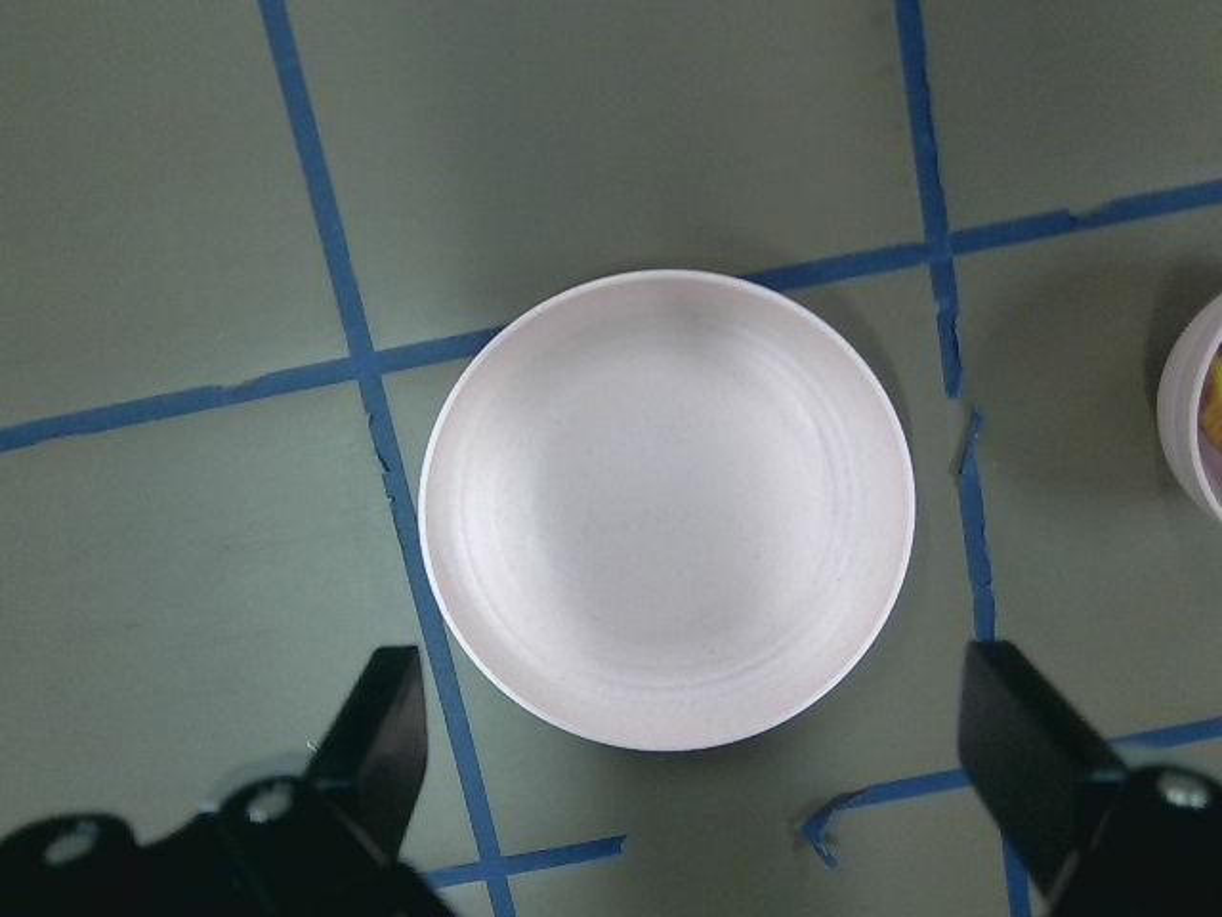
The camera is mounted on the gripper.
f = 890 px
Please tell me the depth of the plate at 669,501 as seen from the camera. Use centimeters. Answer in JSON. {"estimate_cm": 38.0}
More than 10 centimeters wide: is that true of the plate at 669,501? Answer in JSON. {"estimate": true}
